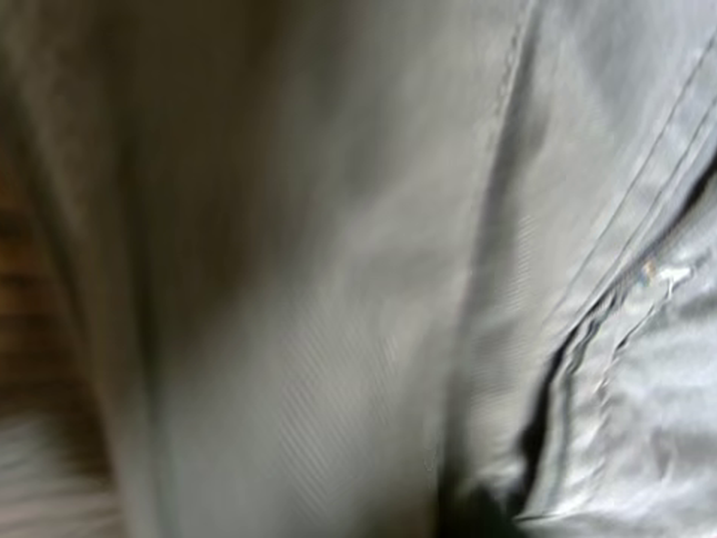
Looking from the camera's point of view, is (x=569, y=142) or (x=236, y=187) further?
(x=569, y=142)

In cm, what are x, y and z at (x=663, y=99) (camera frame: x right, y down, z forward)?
(6.9, -3.8, 10.6)

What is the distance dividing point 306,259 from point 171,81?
33 millimetres

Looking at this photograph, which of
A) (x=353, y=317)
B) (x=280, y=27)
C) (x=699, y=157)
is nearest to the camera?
(x=280, y=27)

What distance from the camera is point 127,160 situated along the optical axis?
6.7 centimetres

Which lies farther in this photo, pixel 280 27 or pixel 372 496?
pixel 372 496

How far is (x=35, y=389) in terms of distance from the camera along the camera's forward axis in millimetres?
73

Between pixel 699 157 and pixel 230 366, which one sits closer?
pixel 230 366

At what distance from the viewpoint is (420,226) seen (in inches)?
3.51

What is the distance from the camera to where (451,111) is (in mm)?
83

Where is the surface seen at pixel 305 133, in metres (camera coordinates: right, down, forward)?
(-0.008, -0.020, 0.074)

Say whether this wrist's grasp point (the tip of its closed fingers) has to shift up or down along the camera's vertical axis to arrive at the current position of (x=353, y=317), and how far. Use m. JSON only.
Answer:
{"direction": "up", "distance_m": 0.025}

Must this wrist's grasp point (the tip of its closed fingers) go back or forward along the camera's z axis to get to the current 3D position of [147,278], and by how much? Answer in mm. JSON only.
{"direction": "back", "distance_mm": 22}

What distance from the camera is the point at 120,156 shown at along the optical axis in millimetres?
66

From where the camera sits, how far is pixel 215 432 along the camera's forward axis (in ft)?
0.290

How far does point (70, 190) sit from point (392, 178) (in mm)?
47

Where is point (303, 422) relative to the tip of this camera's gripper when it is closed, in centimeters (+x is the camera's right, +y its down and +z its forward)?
(-1.3, -0.4, -0.1)

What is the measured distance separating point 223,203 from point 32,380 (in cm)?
3.8

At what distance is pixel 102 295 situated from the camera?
0.071m

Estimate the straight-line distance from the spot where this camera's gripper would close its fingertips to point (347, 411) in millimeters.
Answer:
8

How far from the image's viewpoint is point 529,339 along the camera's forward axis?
0.112 meters

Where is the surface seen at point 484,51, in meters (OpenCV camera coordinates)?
(0.021, -0.036, 0.080)

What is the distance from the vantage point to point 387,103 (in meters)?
0.077

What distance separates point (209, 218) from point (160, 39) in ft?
0.081

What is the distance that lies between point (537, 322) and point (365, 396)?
0.044 meters

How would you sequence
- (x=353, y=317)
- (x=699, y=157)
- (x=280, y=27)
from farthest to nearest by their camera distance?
(x=699, y=157) > (x=353, y=317) > (x=280, y=27)

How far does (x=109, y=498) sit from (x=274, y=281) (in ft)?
0.162
